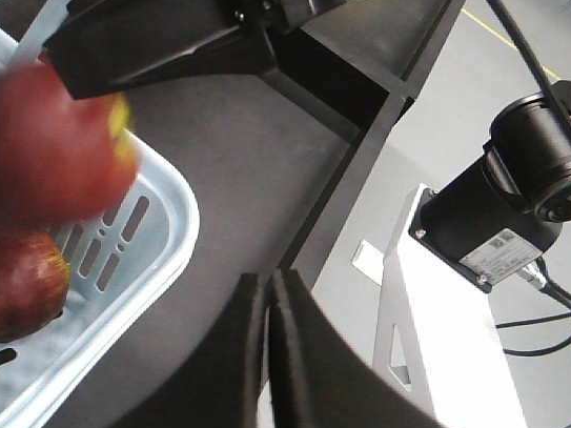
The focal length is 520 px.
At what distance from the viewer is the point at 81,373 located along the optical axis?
22.8 cm

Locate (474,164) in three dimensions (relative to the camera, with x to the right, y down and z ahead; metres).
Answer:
(0.166, -0.044, 0.463)

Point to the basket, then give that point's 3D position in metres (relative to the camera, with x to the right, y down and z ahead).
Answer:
(159, 251), at (-0.072, 0.022, 0.299)

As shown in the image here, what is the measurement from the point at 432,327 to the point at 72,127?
33.2 centimetres

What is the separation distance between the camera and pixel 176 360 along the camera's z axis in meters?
0.410

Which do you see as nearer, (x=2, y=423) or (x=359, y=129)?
(x=2, y=423)

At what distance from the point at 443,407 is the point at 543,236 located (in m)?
0.163

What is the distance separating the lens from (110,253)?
0.352 metres

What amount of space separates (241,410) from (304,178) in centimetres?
53.9

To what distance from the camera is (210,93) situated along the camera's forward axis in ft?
2.028

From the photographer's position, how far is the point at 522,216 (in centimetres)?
42.9

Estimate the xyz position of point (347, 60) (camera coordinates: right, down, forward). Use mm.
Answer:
(81, -199, 665)

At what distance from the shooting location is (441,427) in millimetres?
66

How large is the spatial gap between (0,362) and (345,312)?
1.142m

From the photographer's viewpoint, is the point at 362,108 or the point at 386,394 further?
the point at 362,108

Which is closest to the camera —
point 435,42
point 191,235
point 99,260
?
point 191,235

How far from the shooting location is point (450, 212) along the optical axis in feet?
1.547

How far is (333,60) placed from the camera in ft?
2.191
